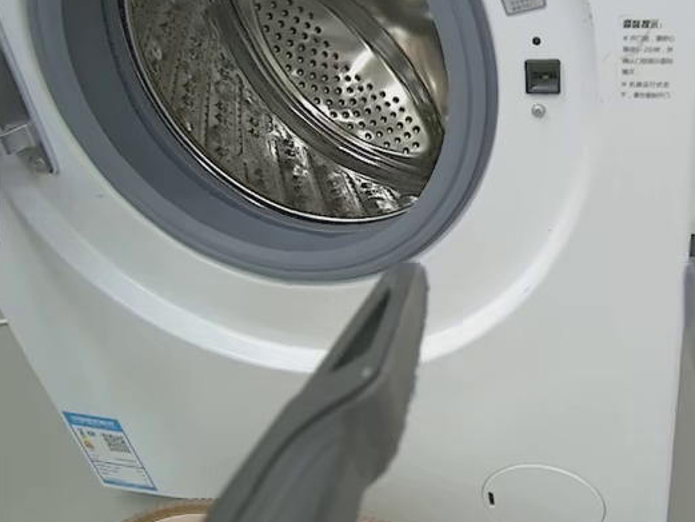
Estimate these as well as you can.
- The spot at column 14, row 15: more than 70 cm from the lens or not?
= no
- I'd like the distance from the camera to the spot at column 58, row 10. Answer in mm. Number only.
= 528
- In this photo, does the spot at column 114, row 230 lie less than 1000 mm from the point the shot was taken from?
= yes
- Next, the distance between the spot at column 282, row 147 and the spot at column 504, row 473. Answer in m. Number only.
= 0.509
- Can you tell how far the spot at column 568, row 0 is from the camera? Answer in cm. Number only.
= 36.6
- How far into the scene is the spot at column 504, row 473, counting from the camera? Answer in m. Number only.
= 0.582
